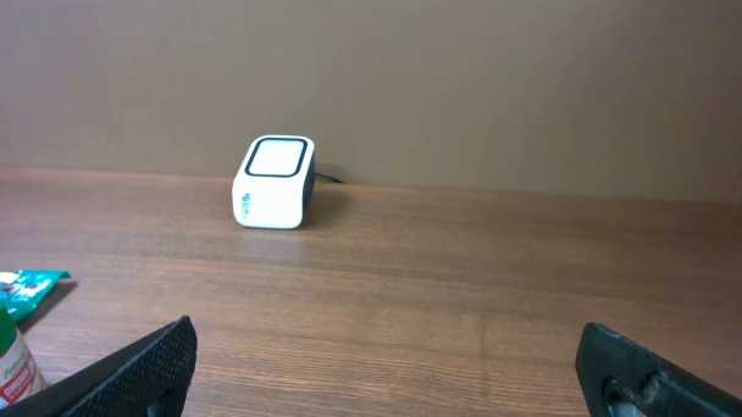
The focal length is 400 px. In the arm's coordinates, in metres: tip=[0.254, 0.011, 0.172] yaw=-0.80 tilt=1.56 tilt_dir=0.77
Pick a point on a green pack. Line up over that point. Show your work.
Green pack: at (26, 284)
Going straight down, the gripper lands: below the picture
Gap right in the picture ≈ -0.335 m
Gap up in the picture ≈ 0.226 m
Picture right, in the arm's axes = (cos(yaw), sin(yaw)) = (cos(-0.80), sin(-0.80)) = (0.697, -0.717)
Picture up, in the arm's axes = (-sin(yaw), cos(yaw)) = (0.717, 0.697)
Move = gap right × picture right + gap up × picture up = -0.335 × (0.697, -0.717) + 0.226 × (0.717, 0.697) = (-0.071, 0.398) m
New position = tip + move = (0.254, 0.011) + (-0.071, 0.398) = (0.183, 0.409) m
Distance to move = √((-0.071)² + 0.398²) = 0.404 m
Lined up to begin with (within 0.02 m)? 0.404 ≥ 0.02, so no
